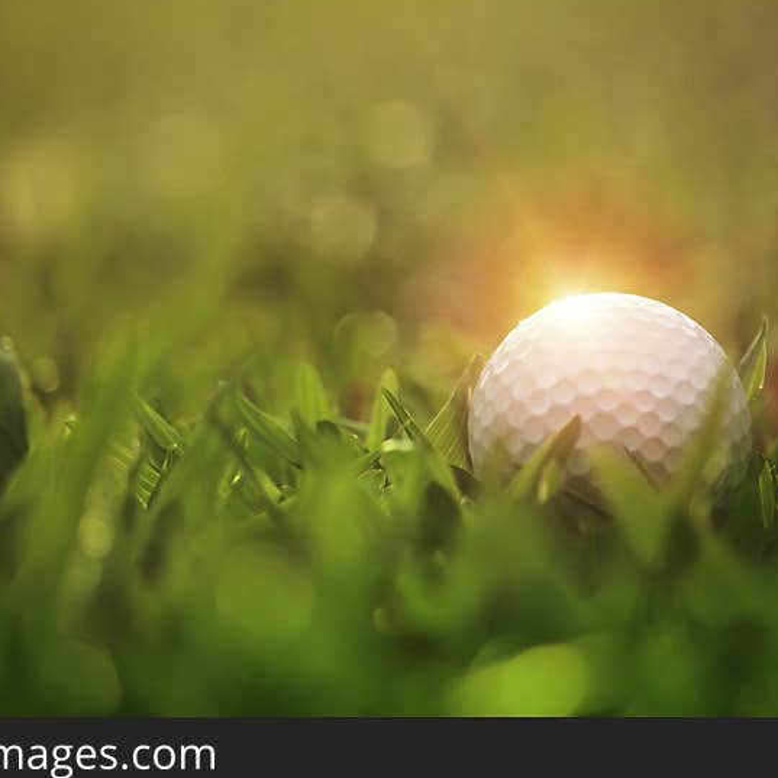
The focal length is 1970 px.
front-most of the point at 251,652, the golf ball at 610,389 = the point at 251,652
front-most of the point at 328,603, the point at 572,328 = the point at 328,603
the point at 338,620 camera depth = 0.250 metres
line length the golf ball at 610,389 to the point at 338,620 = 0.069 metres
